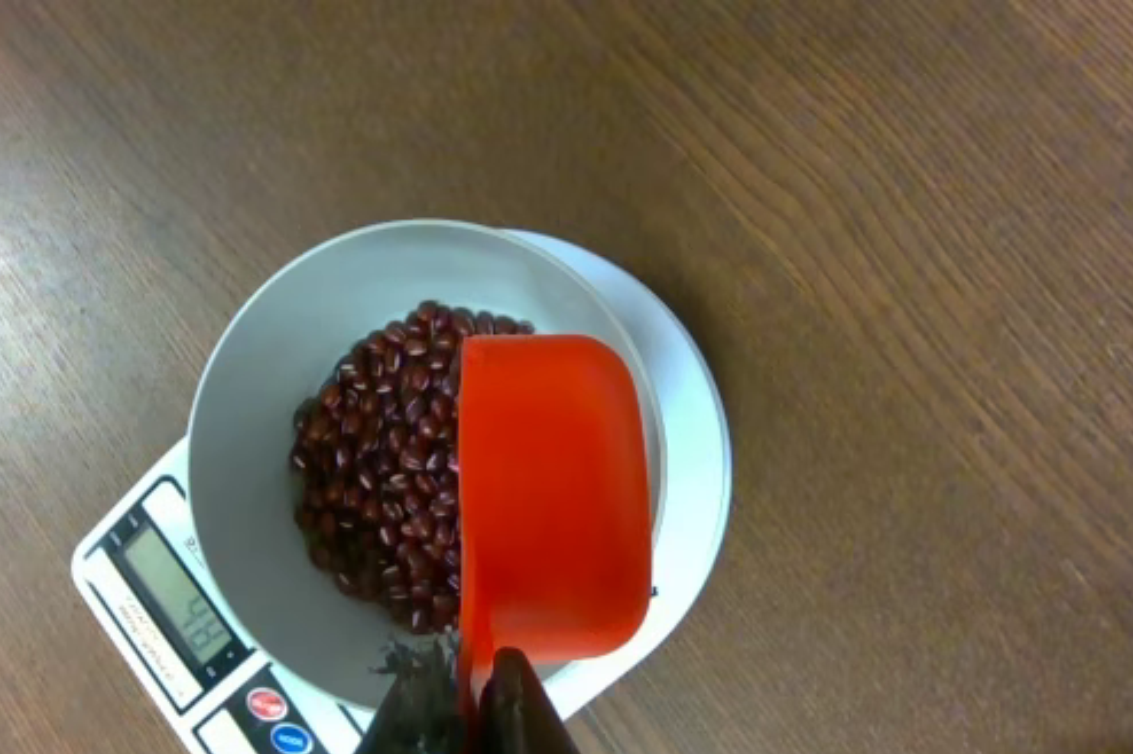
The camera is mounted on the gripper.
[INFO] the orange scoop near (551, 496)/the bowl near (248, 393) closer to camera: the orange scoop
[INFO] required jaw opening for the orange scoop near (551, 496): 29 millimeters
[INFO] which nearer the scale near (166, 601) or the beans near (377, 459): the beans
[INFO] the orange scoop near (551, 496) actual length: 51 millimeters
